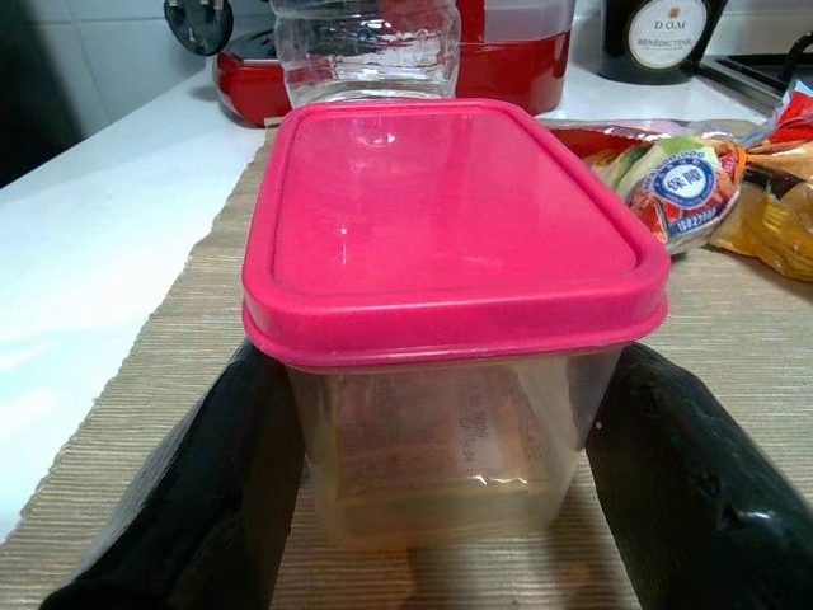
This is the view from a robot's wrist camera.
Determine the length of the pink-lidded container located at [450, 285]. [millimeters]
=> Roughly 109 mm.
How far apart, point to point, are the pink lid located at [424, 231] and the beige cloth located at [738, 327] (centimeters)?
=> My estimate is 13.5 cm.
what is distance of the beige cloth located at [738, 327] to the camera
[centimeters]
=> Roughly 16.9 cm.
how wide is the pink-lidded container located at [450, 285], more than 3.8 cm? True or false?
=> True
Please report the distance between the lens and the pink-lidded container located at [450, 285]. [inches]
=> The camera is 2.7 in from the pink-lidded container located at [450, 285].
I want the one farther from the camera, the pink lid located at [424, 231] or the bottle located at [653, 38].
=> The bottle is farther.
